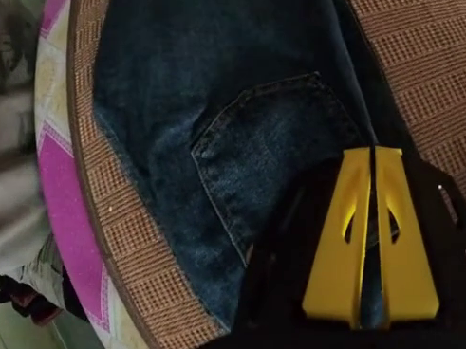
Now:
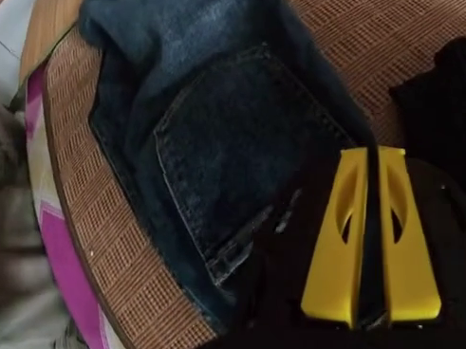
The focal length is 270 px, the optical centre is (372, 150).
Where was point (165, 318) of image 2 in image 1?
[190, 309]
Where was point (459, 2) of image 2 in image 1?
out of view
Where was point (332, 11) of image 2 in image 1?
[452, 35]
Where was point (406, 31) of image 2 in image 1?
out of view
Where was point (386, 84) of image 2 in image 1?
out of view
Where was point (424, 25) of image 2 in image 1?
out of view
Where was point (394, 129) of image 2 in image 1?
out of view
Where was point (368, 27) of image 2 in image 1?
out of view
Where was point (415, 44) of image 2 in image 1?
out of view
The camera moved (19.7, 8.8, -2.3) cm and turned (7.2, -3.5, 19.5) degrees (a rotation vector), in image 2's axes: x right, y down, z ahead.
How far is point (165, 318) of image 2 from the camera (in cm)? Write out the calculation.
Same point in image 1: (190, 309)
Lens distortion: too large to triangulate
Depth by eye ≈ 33.6 cm
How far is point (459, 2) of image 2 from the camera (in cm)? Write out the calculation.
Same point in image 1: out of view, so can't triangulate
Depth by eye ≈ 57.5 cm
